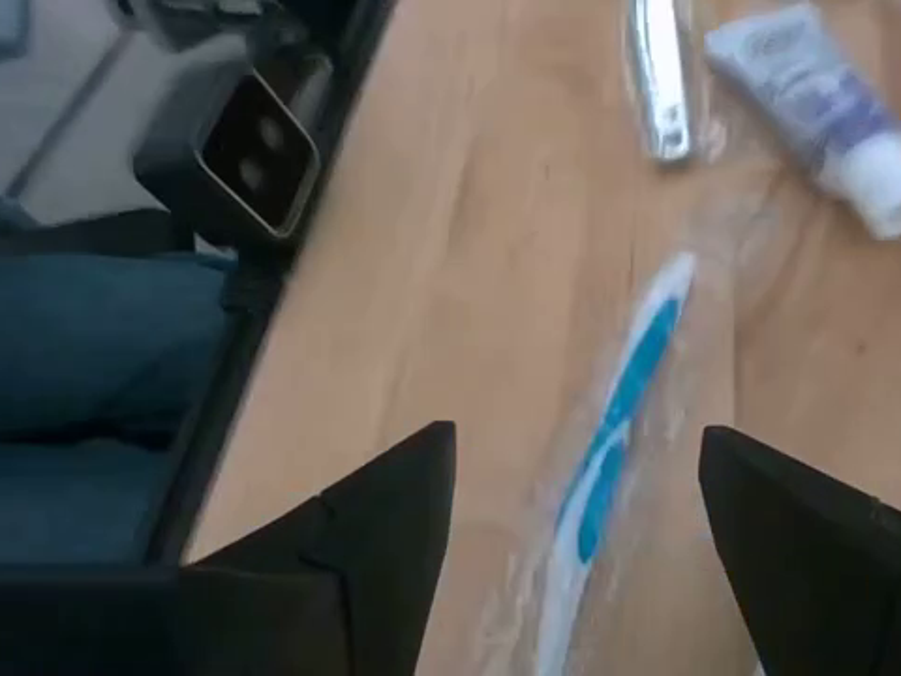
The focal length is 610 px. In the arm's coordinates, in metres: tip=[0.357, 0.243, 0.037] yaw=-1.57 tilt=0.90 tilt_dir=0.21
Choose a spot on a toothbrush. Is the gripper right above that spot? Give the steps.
Toothbrush: at (582, 517)
Spot straight below the gripper: (626, 511)
Offset right in the picture: about -0.011 m
Offset up in the picture: about -0.001 m
Picture right, in the arm's axes = (cos(yaw), sin(yaw)) = (cos(-1.57), sin(-1.57)) = (0.001, -1.000)
Picture up, in the arm's axes = (-sin(yaw), cos(yaw)) = (1.000, 0.001)
Move = offset right * picture right + offset up * picture up = -0.011 * (0.001, -1.000) + (-0.001) * (1.000, 0.001) = (-0.001, 0.011) m
Target = tip + move = (0.357, 0.243) + (-0.001, 0.011) = (0.356, 0.254) m
Distance to move = sqrt((-0.001)^2 + 0.011^2) = 0.011 m
Lined up (within 0.02 m)? 0.011 < 0.02, so yes
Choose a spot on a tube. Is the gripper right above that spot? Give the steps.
Tube: at (774, 53)
Spot straight below the gripper: (626, 511)
Offset right in the picture: about 0.058 m
Offset up in the picture: about 0.137 m
Picture right, in the arm's axes = (cos(yaw), sin(yaw)) = (cos(-1.57), sin(-1.57)) = (0.001, -1.000)
Picture up, in the arm's axes = (-sin(yaw), cos(yaw)) = (1.000, 0.001)
Move = offset right * picture right + offset up * picture up = 0.058 * (0.001, -1.000) + 0.137 * (1.000, 0.001) = (0.137, -0.058) m
Target = tip + move = (0.357, 0.243) + (0.137, -0.058) = (0.494, 0.185) m
Distance to move = sqrt(0.137^2 + (-0.058)^2) = 0.149 m
Lined up (within 0.02 m)? 0.149 >= 0.02, so no
